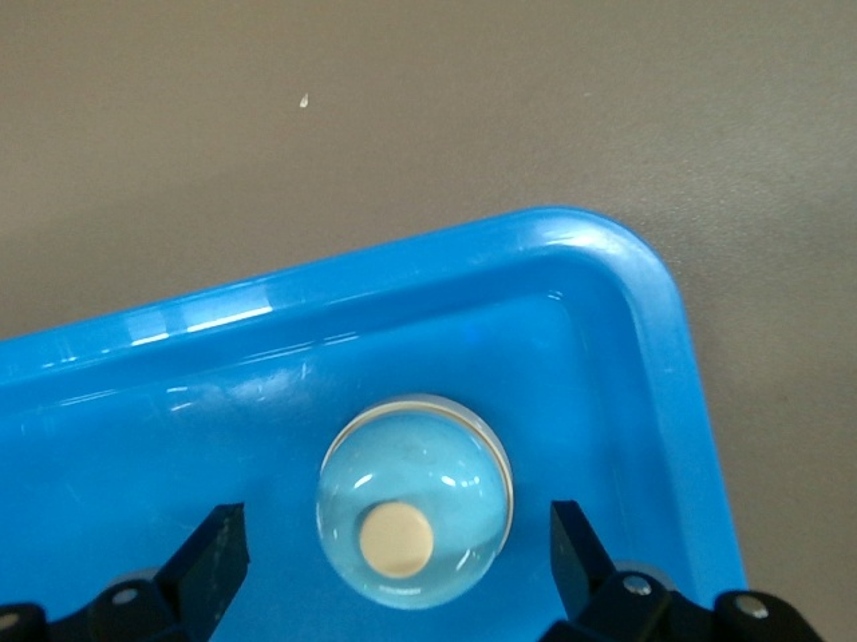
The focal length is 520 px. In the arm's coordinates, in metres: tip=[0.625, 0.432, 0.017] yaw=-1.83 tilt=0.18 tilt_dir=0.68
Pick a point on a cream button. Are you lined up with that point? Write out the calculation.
Cream button: at (397, 538)
Where the gripper would land: (397, 511)
Error right in the image ≈ 0.006 m
Error up in the image ≈ 0.003 m
Image right, in the arm's axes = (cos(yaw), sin(yaw)) = (cos(-1.83), sin(-1.83)) = (-0.256, -0.967)
Image up, in the arm's axes = (-sin(yaw), cos(yaw)) = (0.967, -0.256)
Move = error right * image right + error up * image up = 0.006 * (-0.256, -0.967) + 0.003 * (0.967, -0.256) = (0.001, -0.007) m
Target = tip + move = (0.625, 0.432) + (0.001, -0.007) = (0.626, 0.425) m
Length of the move = sqrt(0.001^2 + (-0.007)^2) = 0.007 m
Lined up (within 0.02 m)? 0.007 < 0.02, so yes
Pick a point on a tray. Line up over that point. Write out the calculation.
Tray: at (156, 413)
Where the gripper would land: (397, 511)
Error right in the image ≈ -0.094 m
Error up in the image ≈ 0.027 m
Image right, in the arm's axes = (cos(yaw), sin(yaw)) = (cos(-1.83), sin(-1.83)) = (-0.256, -0.967)
Image up, in the arm's axes = (-sin(yaw), cos(yaw)) = (0.967, -0.256)
Move = error right * image right + error up * image up = -0.094 * (-0.256, -0.967) + 0.027 * (0.967, -0.256) = (0.050, 0.084) m
Target = tip + move = (0.625, 0.432) + (0.050, 0.084) = (0.675, 0.516) m
Length of the move = sqrt(0.050^2 + 0.084^2) = 0.098 m
Lined up before moving (within 0.02 m)? 0.098 >= 0.02, so no
